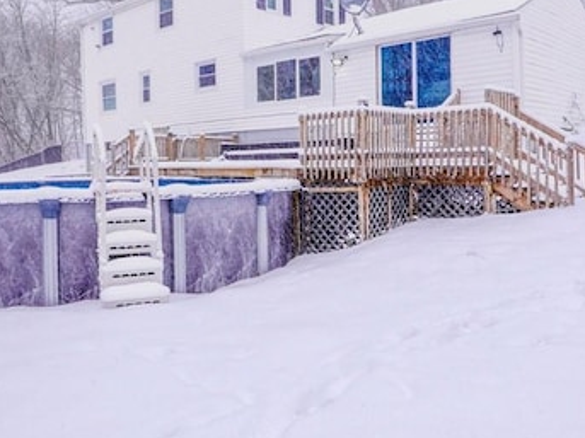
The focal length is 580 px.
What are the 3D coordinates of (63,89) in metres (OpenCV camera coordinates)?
(-13.19, -7.48, 31.82)

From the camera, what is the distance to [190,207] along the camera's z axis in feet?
23.4

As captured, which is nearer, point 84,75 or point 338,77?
point 338,77

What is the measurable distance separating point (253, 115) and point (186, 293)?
10.8 m

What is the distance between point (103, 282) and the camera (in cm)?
597

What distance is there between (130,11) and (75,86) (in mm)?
14561

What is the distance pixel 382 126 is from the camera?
9015 mm

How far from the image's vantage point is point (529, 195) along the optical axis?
9.05 metres

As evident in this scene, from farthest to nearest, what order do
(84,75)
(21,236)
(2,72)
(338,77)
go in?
1. (2,72)
2. (84,75)
3. (338,77)
4. (21,236)

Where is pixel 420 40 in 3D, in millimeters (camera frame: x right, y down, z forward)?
(3090, -4405, 14381)

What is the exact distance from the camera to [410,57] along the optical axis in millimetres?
14652

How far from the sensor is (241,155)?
16.1m

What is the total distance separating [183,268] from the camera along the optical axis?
7.02 m

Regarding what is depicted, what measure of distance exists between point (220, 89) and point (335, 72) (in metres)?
3.86

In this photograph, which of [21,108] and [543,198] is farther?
[21,108]

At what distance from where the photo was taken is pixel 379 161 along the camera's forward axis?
8929mm

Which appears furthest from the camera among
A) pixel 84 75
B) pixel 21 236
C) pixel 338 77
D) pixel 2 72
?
pixel 2 72

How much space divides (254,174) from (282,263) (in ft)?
7.13

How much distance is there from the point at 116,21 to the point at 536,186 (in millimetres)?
16528

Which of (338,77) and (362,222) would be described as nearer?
(362,222)

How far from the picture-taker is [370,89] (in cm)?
1524

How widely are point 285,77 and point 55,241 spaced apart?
11.4m

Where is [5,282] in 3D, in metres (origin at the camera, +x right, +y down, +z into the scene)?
(-3.15, 0.70, 6.13)
